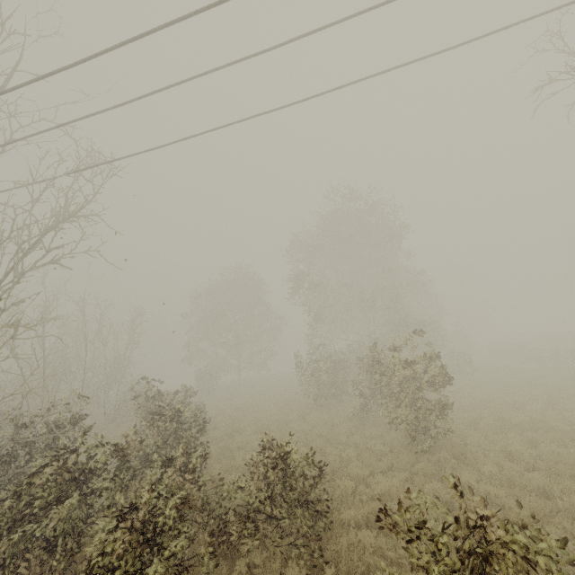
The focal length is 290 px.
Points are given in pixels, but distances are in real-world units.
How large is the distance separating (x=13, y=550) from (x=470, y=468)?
1074 centimetres

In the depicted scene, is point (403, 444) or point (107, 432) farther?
point (107, 432)

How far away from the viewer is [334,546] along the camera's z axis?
5.60 metres

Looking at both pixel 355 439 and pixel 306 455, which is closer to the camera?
pixel 306 455

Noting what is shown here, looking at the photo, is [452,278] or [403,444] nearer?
[403,444]

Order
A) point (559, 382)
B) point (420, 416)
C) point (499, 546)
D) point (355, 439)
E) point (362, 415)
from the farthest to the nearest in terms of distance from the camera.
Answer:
point (559, 382) > point (362, 415) > point (355, 439) > point (420, 416) > point (499, 546)

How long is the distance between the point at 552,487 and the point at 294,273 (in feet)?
75.1

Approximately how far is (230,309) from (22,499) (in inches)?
1105

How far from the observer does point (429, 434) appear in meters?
10.2

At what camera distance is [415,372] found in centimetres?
1044

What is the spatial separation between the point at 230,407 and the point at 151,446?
13468 millimetres

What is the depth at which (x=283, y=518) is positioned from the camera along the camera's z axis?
229 inches

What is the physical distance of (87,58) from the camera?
5.87m

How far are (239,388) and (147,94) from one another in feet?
103

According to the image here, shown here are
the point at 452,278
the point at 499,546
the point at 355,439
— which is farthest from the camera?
the point at 452,278

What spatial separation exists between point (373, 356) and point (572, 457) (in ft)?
20.1

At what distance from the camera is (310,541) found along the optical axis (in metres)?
5.43

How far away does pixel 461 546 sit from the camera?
3.15 meters

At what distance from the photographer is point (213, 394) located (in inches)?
1223

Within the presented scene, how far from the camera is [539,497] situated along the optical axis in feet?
23.3

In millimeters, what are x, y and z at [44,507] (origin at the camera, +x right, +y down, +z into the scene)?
(-4785, 4325, 5660)

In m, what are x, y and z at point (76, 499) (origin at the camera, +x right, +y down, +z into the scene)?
(-4.14, 4.16, 5.66)

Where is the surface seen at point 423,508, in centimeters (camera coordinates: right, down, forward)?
(175, 283, 369)
